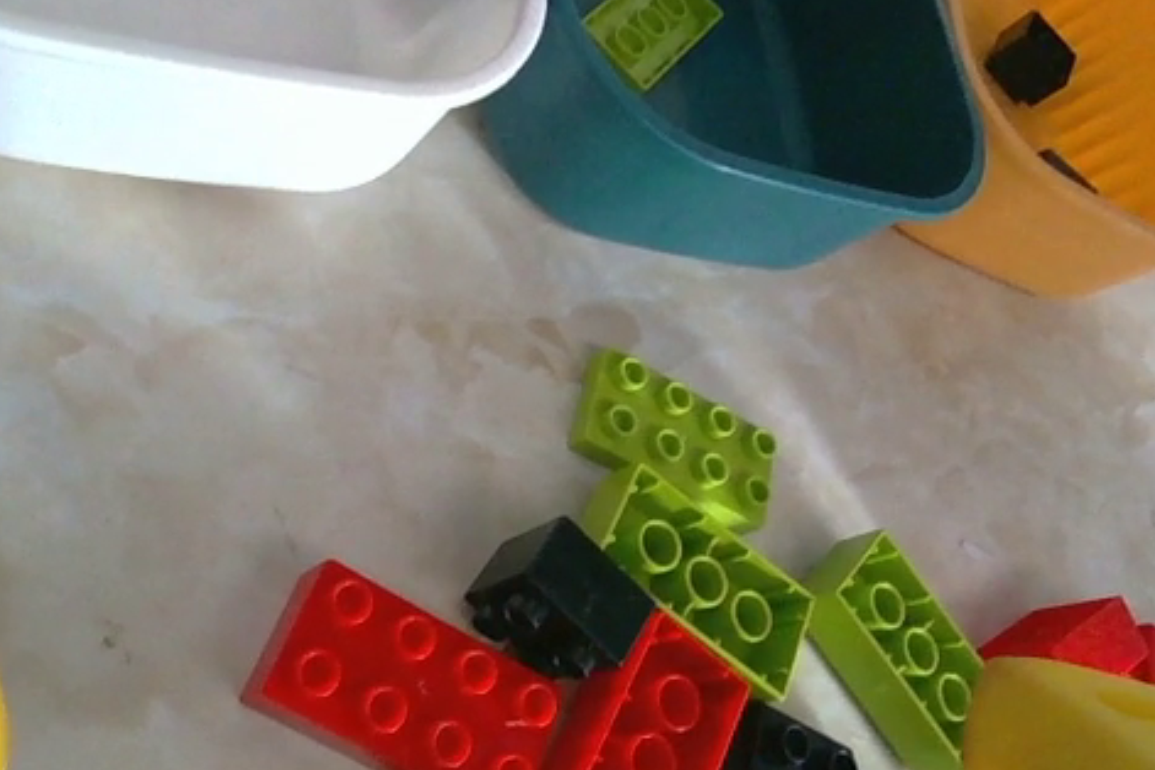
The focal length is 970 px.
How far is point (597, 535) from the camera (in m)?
0.245
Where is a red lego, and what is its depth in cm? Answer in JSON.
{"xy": [364, 673], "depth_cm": 20.0}
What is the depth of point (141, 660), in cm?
20.1
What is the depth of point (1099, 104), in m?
0.447
